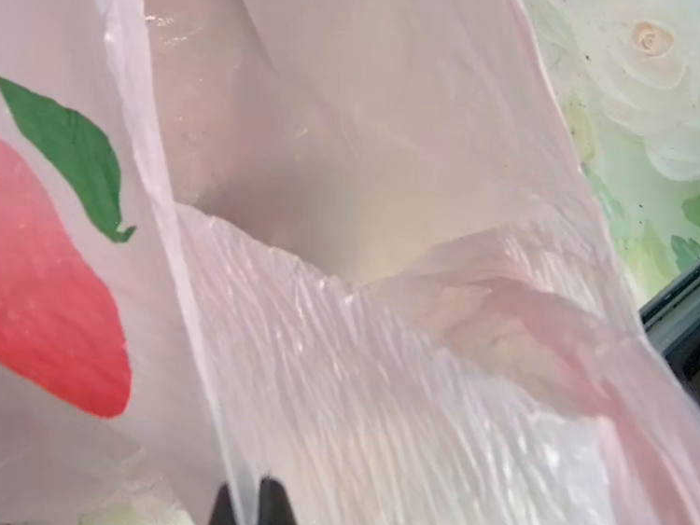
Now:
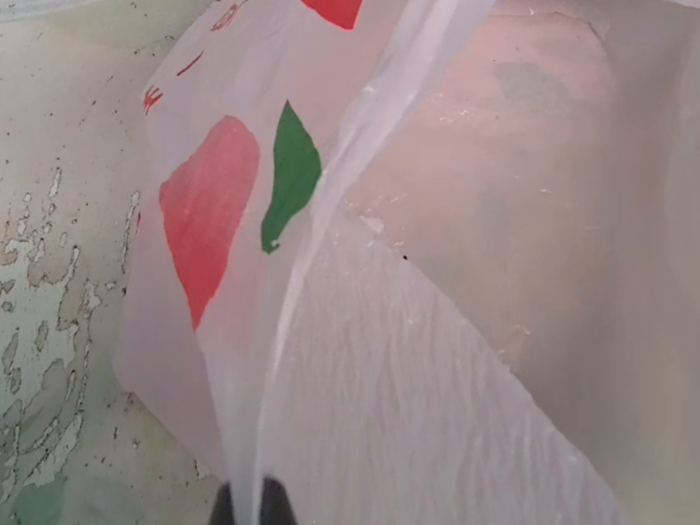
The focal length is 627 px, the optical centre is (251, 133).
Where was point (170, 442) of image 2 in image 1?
out of view
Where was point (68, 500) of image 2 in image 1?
out of view
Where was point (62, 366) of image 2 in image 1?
out of view
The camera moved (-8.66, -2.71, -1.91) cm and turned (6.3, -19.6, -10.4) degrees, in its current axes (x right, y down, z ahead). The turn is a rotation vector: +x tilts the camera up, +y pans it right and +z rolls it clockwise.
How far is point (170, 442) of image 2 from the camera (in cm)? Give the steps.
In image 1: out of view, so can't triangulate
Estimated depth ≈ 28.4 cm
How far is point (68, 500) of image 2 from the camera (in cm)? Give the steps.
In image 1: out of view, so can't triangulate
Estimated depth ≈ 27.5 cm
